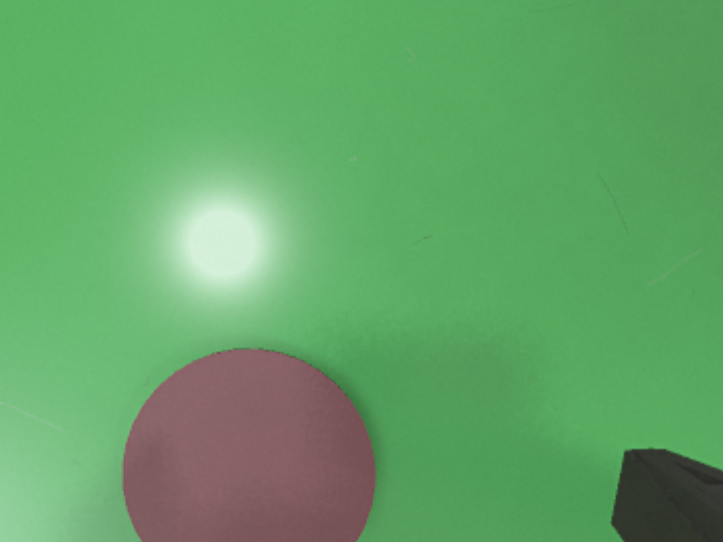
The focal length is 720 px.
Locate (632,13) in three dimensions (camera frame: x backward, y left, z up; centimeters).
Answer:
(-29.0, -10.0, 9.6)

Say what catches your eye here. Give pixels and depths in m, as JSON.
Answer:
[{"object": "coaster", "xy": [248, 474], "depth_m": 0.265}]

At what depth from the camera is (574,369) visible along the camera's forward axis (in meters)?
0.284

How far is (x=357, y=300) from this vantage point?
27.6 centimetres

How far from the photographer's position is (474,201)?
0.924ft

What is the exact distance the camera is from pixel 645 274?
0.944 feet

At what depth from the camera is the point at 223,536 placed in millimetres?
263

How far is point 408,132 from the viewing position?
0.919 ft

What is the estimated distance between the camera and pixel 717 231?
0.291 meters

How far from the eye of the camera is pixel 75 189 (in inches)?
10.46

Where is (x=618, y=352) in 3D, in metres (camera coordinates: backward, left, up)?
(-0.286, -0.095, -0.031)
